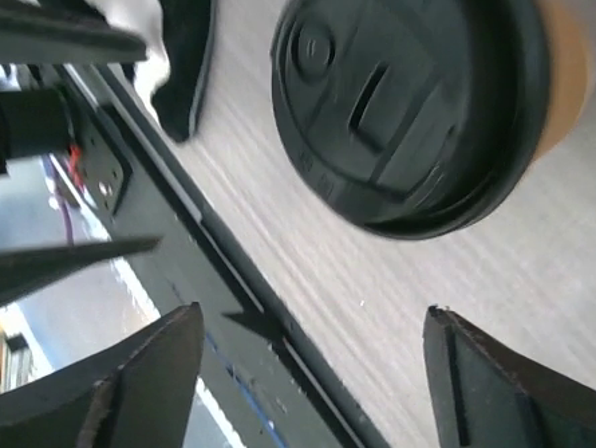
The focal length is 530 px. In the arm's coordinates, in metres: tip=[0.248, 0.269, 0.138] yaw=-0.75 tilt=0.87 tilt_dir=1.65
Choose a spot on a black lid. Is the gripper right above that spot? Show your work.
Black lid: pixel (409, 52)
Spot straight below the gripper: (498, 231)
Offset right in the image ≈ 0.017 m, after correcting for the viewing angle (in raw pixels, the point is left of the landing spot)
Offset up in the image ≈ 0.072 m
Image right, in the arm's axes = (cos(yaw), sin(yaw)) = (cos(-0.75), sin(-0.75)) = (0.732, -0.682)
Image up, in the arm's axes = (-sin(yaw), cos(yaw)) = (0.682, 0.732)
Move = offset right * image right + offset up * image up = 0.017 * (0.732, -0.682) + 0.072 * (0.682, 0.732) = (0.062, 0.041) m
New position = tip + move = (0.248, 0.269) + (0.062, 0.041) = (0.310, 0.310) m
Distance to move = sqrt(0.062^2 + 0.041^2) = 0.074 m
Lined up (within 0.02 m)? 0.074 >= 0.02, so no
